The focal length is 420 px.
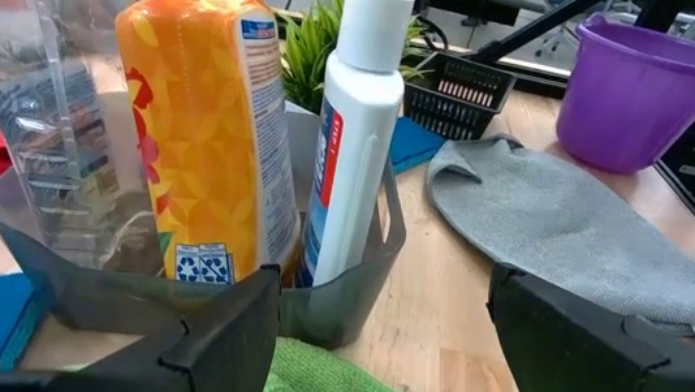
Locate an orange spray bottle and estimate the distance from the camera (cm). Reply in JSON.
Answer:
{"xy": [210, 125], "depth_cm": 18.3}

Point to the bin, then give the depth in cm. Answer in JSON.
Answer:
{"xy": [344, 305], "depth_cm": 21.2}

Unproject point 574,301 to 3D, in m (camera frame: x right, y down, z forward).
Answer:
(0.045, 0.021, 0.082)

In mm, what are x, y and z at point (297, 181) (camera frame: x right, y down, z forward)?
(-38, -11, 320)

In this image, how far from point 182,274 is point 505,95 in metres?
0.403

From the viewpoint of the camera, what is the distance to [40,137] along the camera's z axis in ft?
0.588

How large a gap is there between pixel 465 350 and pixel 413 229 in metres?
0.112

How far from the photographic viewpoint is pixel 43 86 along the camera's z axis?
177 mm

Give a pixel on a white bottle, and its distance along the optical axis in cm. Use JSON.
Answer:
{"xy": [353, 125], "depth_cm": 16.4}

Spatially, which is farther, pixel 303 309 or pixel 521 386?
pixel 303 309

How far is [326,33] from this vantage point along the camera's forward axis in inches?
11.96

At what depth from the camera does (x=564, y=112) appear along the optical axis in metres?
0.493

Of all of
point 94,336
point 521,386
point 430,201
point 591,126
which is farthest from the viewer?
point 591,126

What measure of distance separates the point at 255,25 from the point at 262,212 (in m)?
0.088

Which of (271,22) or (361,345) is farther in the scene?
(361,345)

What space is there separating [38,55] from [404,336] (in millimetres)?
231

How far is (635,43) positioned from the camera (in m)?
0.494

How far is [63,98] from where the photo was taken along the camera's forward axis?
185 mm

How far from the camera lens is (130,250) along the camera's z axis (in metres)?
0.247

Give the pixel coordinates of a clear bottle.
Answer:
(40, 112)

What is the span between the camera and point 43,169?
0.187 m
